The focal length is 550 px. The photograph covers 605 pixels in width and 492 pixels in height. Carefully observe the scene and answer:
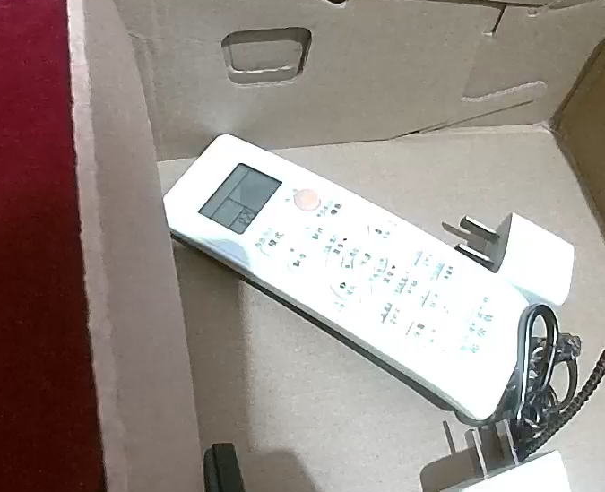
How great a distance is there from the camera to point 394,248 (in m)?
0.182

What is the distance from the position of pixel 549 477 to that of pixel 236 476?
0.360 ft

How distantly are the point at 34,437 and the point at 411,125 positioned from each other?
0.189 meters

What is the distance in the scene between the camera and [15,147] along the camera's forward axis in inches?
8.35

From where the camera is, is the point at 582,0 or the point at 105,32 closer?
the point at 105,32

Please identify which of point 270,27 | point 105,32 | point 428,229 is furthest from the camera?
point 428,229

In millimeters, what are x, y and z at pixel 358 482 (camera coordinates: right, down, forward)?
(21, 74, 165)

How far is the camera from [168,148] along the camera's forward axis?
20.5 cm

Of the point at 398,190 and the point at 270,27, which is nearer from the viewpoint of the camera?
the point at 270,27

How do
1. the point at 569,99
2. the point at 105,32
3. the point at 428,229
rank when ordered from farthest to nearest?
the point at 569,99 > the point at 428,229 > the point at 105,32

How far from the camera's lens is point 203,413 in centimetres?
16.8

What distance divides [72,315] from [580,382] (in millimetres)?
194

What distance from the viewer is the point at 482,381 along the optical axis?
163 millimetres

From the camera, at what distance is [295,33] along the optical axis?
0.175 m

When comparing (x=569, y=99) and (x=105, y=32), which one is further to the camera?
(x=569, y=99)

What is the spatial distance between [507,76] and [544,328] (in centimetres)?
10.3

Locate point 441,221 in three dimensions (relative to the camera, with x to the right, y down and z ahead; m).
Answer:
(0.056, -0.011, 0.217)

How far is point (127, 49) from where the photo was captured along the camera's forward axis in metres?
0.135

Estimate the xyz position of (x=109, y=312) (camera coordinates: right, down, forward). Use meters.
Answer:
(-0.025, 0.009, 0.069)

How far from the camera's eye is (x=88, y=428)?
0.157 meters

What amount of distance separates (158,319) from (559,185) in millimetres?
212

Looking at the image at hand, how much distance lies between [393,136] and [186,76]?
0.312ft

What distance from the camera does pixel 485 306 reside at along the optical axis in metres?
0.175
